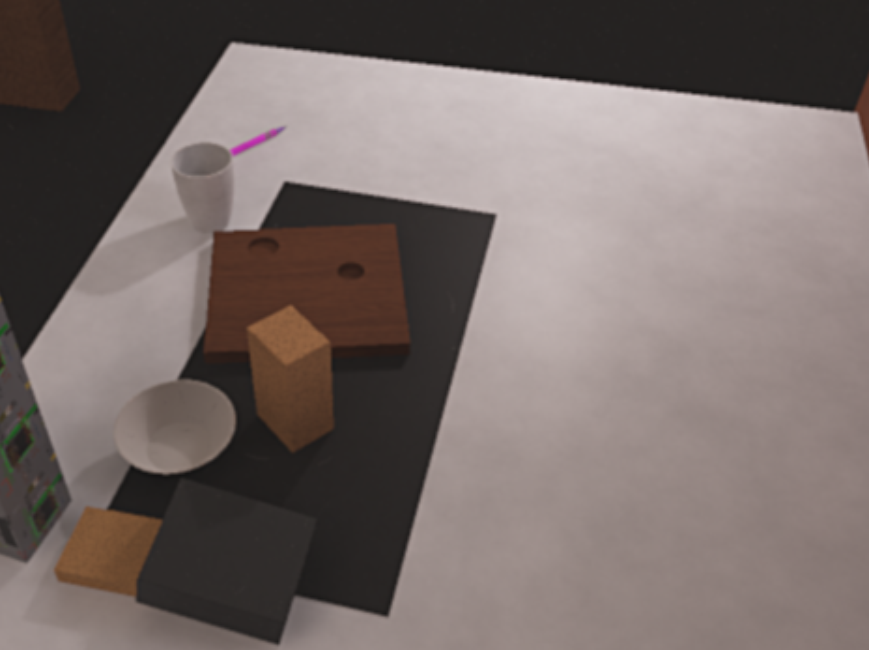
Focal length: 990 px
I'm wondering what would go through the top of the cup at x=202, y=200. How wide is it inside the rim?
About 5.3 cm
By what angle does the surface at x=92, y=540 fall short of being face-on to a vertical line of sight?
About 0 deg
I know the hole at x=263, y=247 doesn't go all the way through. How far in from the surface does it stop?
About 0.6 cm
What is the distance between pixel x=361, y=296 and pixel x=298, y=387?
About 17.1 cm
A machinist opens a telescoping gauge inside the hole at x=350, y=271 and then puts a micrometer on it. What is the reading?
About 2.4 cm
